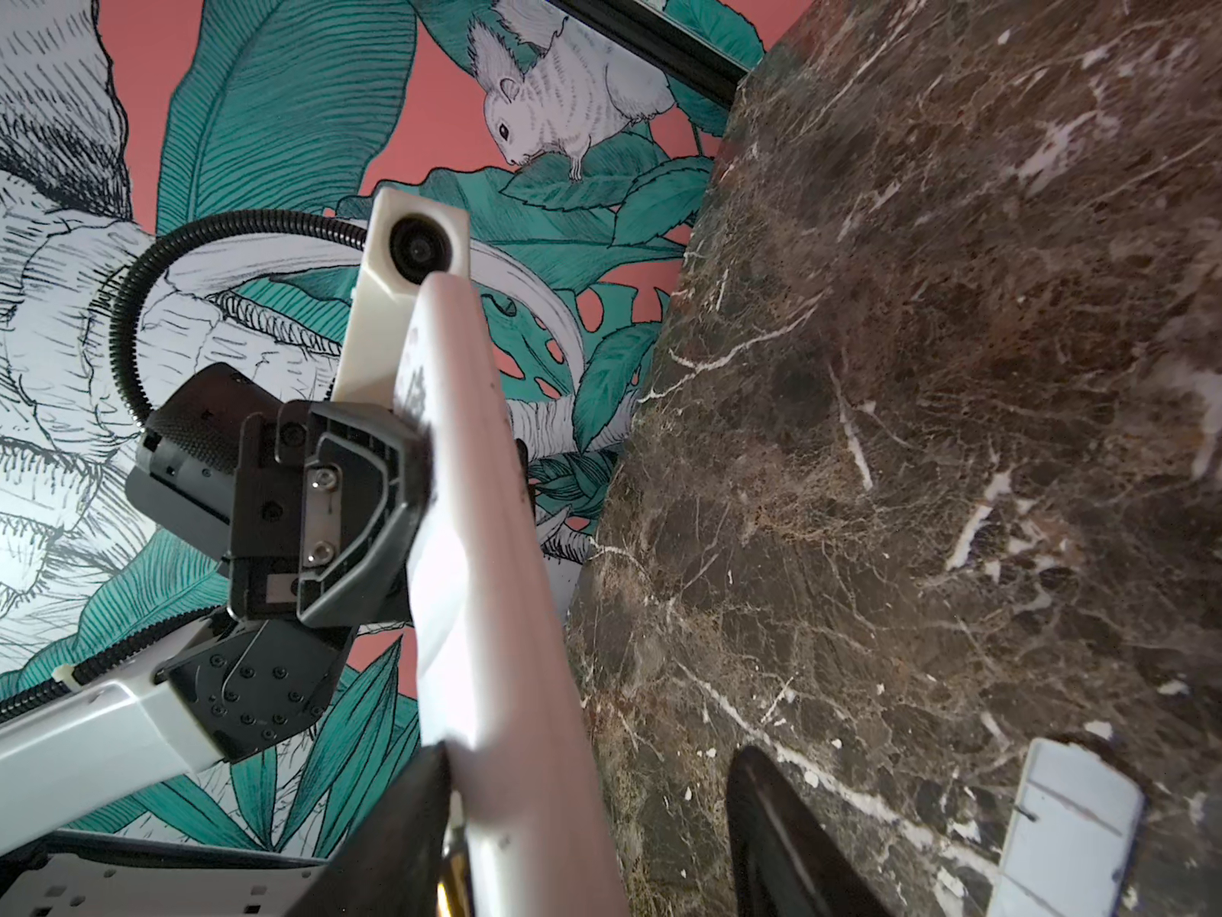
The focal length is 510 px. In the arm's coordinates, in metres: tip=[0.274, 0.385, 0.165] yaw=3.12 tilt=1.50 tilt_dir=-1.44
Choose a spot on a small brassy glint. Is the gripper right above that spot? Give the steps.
Small brassy glint: at (449, 873)
Spot straight below the gripper: (1106, 889)
Gap right in the picture ≈ -0.014 m
Gap up in the picture ≈ -0.013 m (as if seen from straight overhead; perspective puts the point's pixel above the landing spot)
Picture right, in the arm's axes = (cos(yaw), sin(yaw)) = (cos(3.12), sin(3.12)) = (-1.000, 0.022)
Picture up, in the arm's axes = (-sin(yaw), cos(yaw)) = (-0.022, -1.000)
Move = gap right × picture right + gap up × picture up = -0.014 × (-1.000, 0.022) + (-0.013) × (-0.022, -1.000) = (0.014, 0.013) m
New position = tip + move = (0.274, 0.385) + (0.014, 0.013) = (0.288, 0.398) m
Length of the move = √(0.014² + 0.013²) = 0.019 m
Lined up (within 0.02 m)? 0.019 < 0.02, so yes
